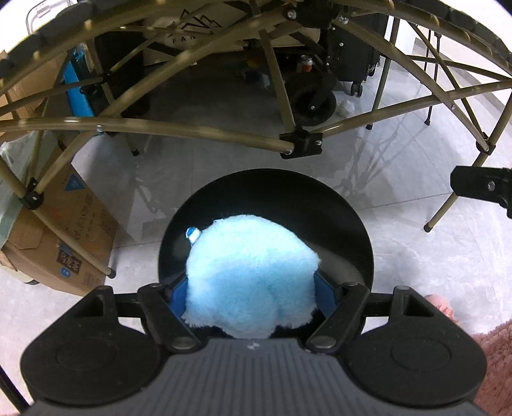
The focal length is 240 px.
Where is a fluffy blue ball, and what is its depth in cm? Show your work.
Pixel: (250, 275)
Edges: (185, 273), (314, 280)
Size in pixels = √((314 - 185)² + (280 - 273)²) = 129 px
Real size ≈ 7.1 cm
Distance = focal length × real size / size in pixels = 240 × 7.1 / 129 = 13.2 cm
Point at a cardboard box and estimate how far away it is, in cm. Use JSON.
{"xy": [74, 230], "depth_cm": 38.4}
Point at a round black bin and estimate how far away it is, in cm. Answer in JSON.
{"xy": [346, 224], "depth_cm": 25.6}
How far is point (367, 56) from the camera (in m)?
0.697
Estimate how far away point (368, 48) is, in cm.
65.7
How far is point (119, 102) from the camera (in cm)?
17.7
